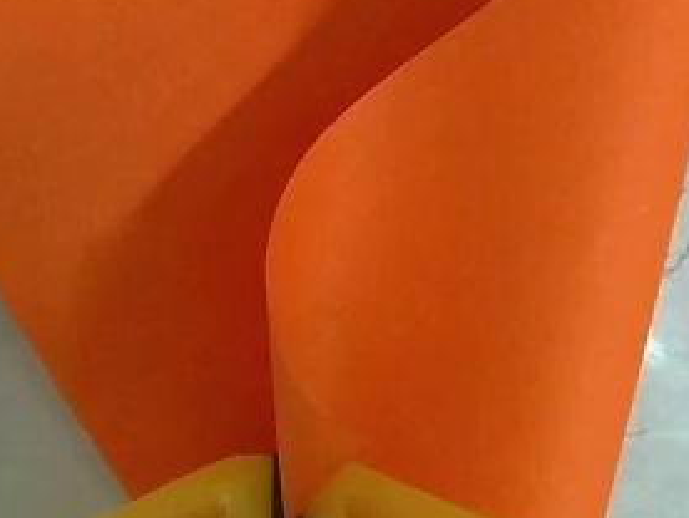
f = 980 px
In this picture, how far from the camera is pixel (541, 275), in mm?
About 103 millimetres
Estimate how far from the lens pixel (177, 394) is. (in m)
About 0.097 metres
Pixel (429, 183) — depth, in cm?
About 9.9 centimetres
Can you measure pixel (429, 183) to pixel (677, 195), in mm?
About 30 millimetres
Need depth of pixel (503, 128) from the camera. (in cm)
About 10.0 centimetres
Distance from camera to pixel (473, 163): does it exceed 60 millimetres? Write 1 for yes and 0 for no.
1
